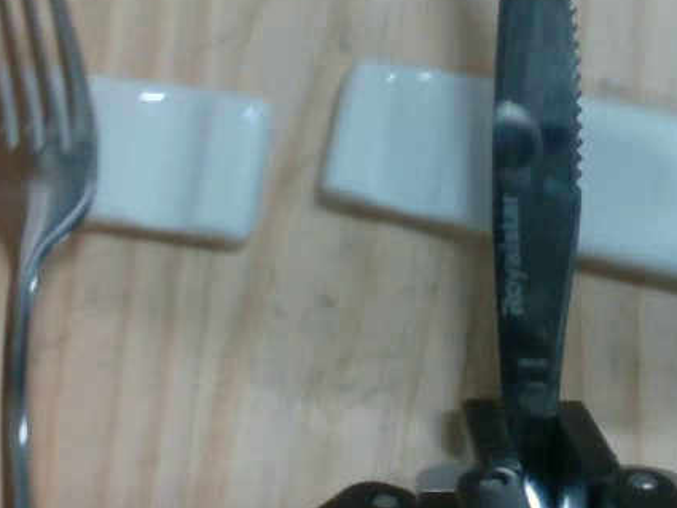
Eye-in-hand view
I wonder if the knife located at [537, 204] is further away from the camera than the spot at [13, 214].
No.
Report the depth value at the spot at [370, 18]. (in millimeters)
About 228 millimeters.
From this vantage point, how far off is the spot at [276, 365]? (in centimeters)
About 22.9 centimeters.
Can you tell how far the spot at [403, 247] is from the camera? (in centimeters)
About 22.4 centimeters.
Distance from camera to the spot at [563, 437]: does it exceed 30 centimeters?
No.
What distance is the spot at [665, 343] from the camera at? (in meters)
About 0.213 meters.
